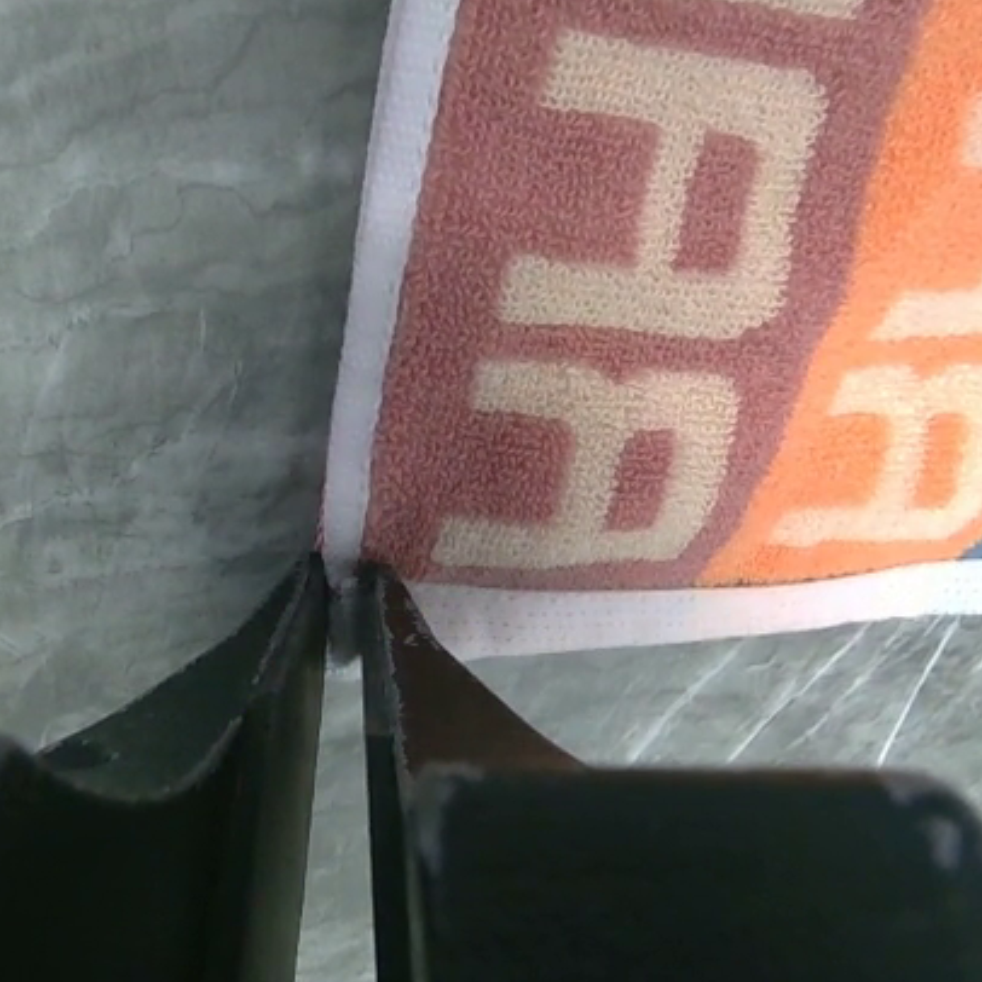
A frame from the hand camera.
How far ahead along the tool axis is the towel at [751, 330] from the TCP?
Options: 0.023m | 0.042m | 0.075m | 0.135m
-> 0.023m
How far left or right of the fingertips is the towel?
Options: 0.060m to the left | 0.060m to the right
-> 0.060m to the right
